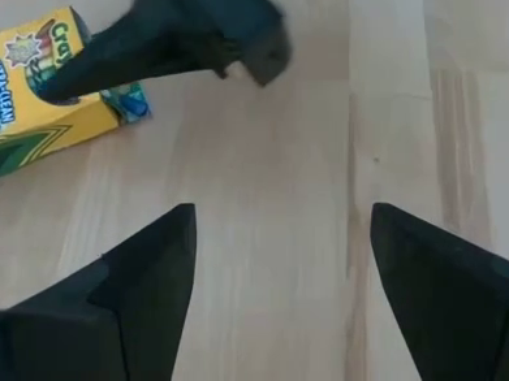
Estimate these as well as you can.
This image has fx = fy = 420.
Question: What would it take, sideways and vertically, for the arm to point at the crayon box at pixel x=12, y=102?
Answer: 13.1 cm to the left, 0.6 cm up

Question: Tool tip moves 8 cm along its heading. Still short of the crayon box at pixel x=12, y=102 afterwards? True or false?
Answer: true

